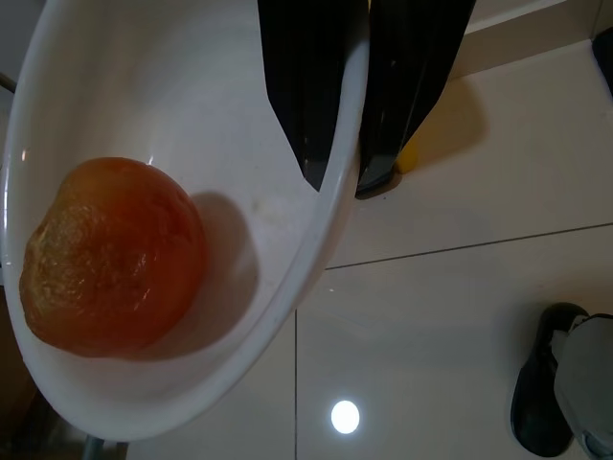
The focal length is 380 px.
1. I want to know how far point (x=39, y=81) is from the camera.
About 159 mm
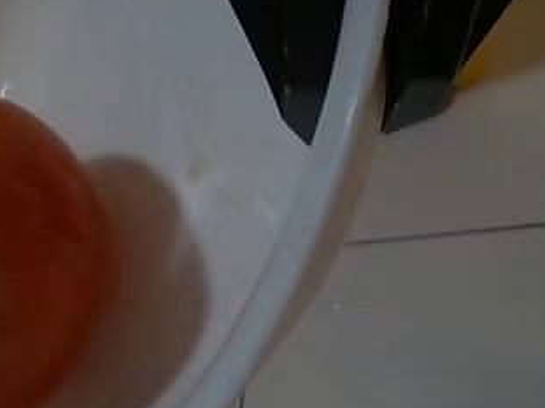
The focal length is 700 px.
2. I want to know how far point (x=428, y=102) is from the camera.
About 78 mm
